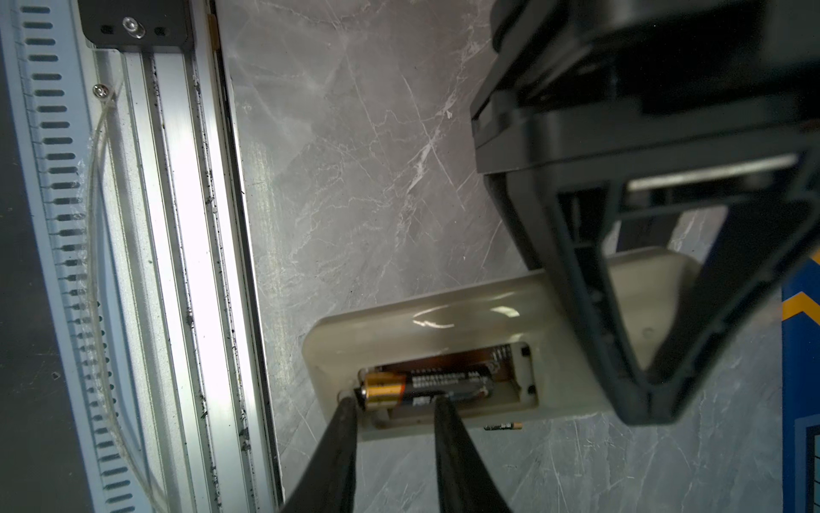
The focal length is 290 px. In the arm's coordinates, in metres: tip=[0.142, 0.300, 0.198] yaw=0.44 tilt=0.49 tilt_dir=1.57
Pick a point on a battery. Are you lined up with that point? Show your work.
Battery: at (388, 389)
Going straight down, the gripper lands at: (395, 410)
Offset right in the image ≈ -0.002 m
Offset up in the image ≈ 0.007 m
Image right, in the arm's axes = (cos(yaw), sin(yaw)) = (cos(0.44), sin(0.44)) = (0.905, 0.426)
Image up, in the arm's axes = (-sin(yaw), cos(yaw)) = (-0.426, 0.905)
Move = offset right × image right + offset up × image up = -0.002 × (0.905, 0.426) + 0.007 × (-0.426, 0.905) = (-0.005, 0.005) m
Goal = tip + move = (0.142, 0.300) + (-0.005, 0.005) = (0.137, 0.305) m
Length of the move = √((-0.005)² + 0.005²) = 0.007 m
Lined up (within 0.02 m)? 0.007 < 0.02, so yes
